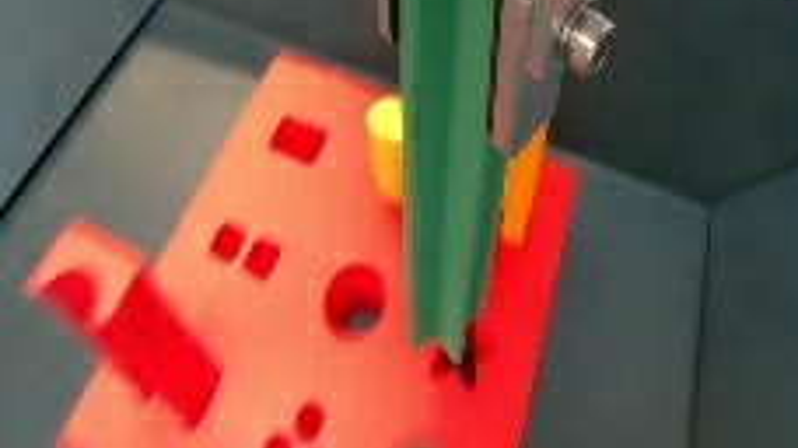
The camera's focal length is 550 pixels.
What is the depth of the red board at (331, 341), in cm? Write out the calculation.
Physical size ≈ 22.8 cm
Edges: (155, 267), (522, 422)
Apparent size = sqrt((522 - 155)^2 + (422 - 267)^2) = 398 px
Distance = focal length * physical size / apparent size = 550 * 22.8 / 398 = 31.5 cm
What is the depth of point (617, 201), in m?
0.415
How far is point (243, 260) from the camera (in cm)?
33.4
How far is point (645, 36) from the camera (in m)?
0.365
